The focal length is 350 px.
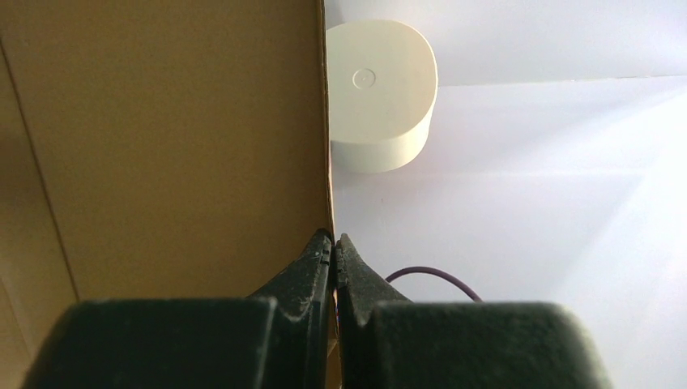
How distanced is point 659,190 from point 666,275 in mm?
175

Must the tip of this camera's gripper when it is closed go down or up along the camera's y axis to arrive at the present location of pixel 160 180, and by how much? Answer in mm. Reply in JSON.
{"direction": "up", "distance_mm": 27}

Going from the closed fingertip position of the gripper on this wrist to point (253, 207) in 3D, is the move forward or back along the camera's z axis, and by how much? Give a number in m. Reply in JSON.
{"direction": "forward", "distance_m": 0.034}

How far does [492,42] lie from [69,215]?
0.77 meters

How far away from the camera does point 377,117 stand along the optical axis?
0.56 m

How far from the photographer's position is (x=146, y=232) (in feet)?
0.60

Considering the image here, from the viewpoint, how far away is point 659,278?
698 mm

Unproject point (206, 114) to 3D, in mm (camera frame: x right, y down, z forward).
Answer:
(-64, -41, 171)

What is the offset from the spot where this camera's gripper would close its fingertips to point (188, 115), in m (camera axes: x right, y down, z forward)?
(-0.070, -0.058, 0.021)

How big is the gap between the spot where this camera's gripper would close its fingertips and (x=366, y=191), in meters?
0.69

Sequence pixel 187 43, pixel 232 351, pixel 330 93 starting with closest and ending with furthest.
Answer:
pixel 232 351
pixel 187 43
pixel 330 93

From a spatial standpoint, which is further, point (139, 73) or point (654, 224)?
point (654, 224)

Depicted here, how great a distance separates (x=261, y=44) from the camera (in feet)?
0.54

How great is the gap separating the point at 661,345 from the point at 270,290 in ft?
3.00

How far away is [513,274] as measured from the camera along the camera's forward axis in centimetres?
74.2

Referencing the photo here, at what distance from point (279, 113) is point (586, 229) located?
806 millimetres

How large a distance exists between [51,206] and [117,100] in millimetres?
63

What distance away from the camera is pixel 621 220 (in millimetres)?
733

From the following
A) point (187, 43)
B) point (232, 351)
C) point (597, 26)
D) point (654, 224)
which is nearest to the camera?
point (232, 351)

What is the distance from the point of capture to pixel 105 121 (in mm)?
167

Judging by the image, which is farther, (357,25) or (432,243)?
(432,243)

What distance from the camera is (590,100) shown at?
31.59 inches

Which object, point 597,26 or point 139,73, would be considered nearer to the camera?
point 139,73

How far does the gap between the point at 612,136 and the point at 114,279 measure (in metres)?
0.96

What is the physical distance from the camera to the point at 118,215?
17.8cm

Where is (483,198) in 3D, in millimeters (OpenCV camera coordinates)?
(329, 2, 788)

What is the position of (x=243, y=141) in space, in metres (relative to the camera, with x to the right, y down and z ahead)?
(-0.047, -0.028, 0.175)
